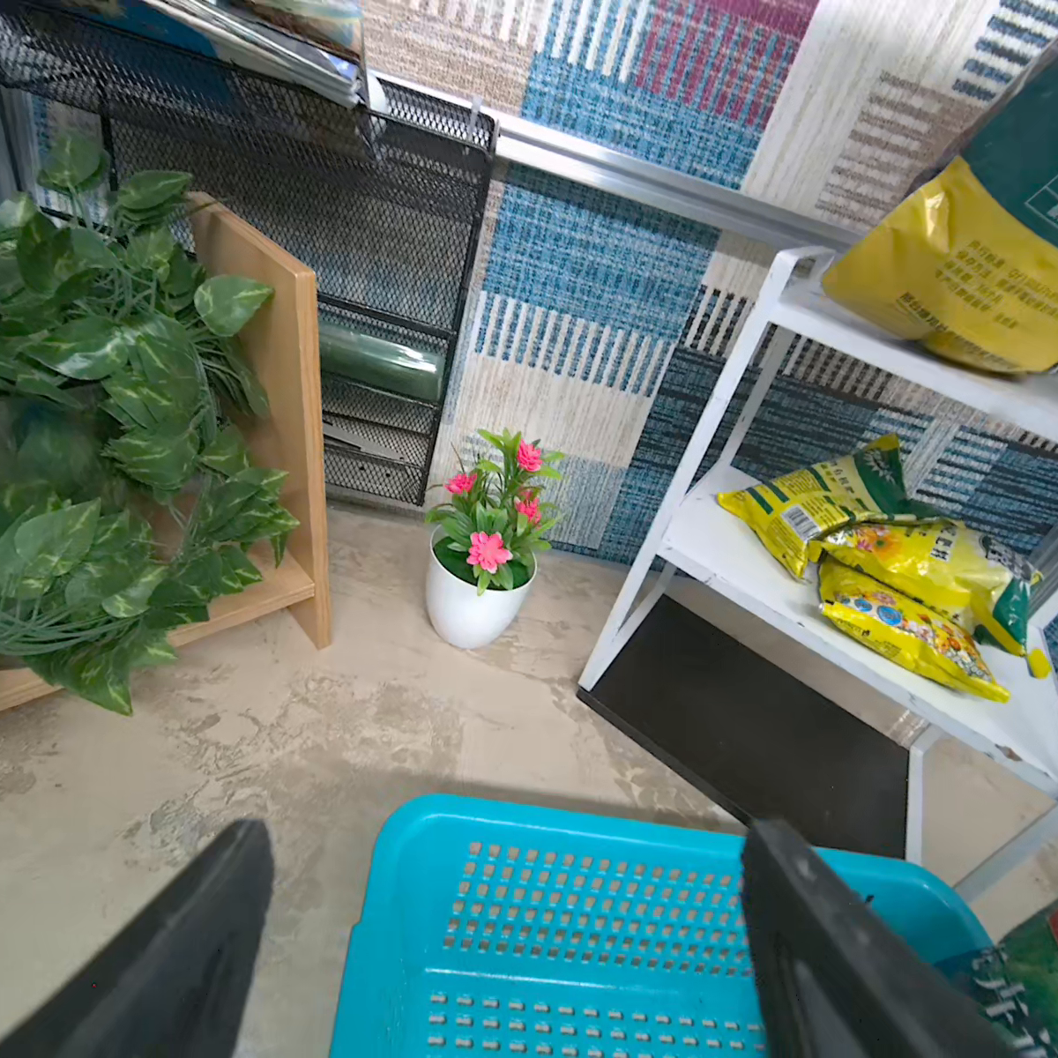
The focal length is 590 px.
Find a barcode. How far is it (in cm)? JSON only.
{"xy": [801, 523], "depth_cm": 44.7}
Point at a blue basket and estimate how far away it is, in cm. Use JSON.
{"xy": [549, 931], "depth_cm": 33.5}
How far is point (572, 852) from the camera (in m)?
0.315
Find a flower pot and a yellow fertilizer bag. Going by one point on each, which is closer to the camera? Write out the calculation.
Flower pot: at (466, 614), depth ≈ 51.9 cm
Yellow fertilizer bag: at (884, 619), depth ≈ 38.6 cm
Comparison: 38.6 < 51.9
Closer to the camera: yellow fertilizer bag
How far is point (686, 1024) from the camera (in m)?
0.352
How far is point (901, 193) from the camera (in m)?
0.535
